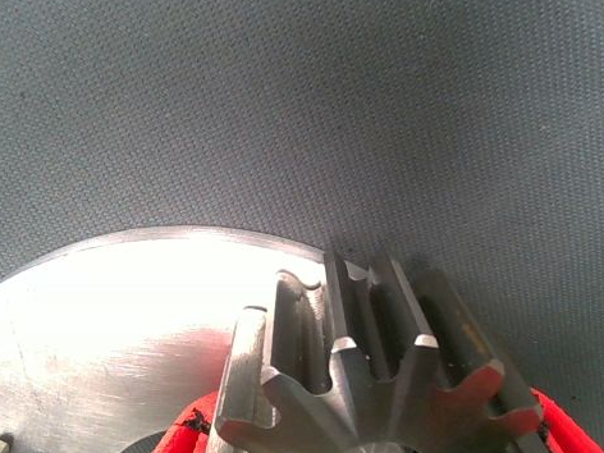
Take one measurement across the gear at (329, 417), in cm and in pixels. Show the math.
Real size ~ 4.5 cm
Endpoints: (215, 417), (539, 417)
Size in pixels = 539 - 215 = 324 px
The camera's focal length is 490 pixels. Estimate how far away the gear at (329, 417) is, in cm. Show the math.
Distance = focal length * real size / size in pixels = 490 * 4.5 / 324 = 6.8 cm
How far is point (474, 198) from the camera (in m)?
0.096
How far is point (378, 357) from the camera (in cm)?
6.8
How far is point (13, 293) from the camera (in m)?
0.092
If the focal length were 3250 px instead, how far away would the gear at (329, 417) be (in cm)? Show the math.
Distance = focal length * real size / size in pixels = 3250 * 4.5 / 324 = 45.1 cm
